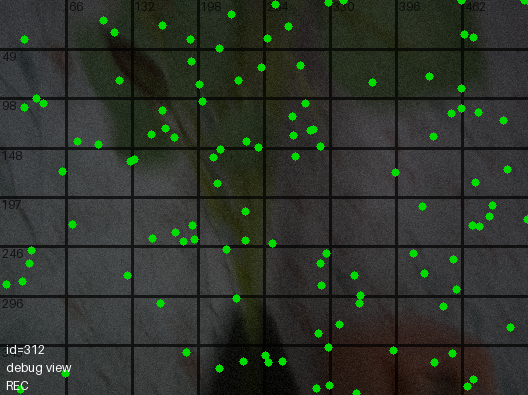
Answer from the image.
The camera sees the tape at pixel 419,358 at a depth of 17.1 cm.
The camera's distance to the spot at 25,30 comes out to 15.1 cm.
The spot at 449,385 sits 17.7 cm from the camera.
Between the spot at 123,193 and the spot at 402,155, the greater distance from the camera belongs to the spot at 402,155.
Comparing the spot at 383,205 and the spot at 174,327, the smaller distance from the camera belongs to the spot at 174,327.
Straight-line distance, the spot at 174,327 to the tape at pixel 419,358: 18.1 cm.
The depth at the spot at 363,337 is 20.5 cm.
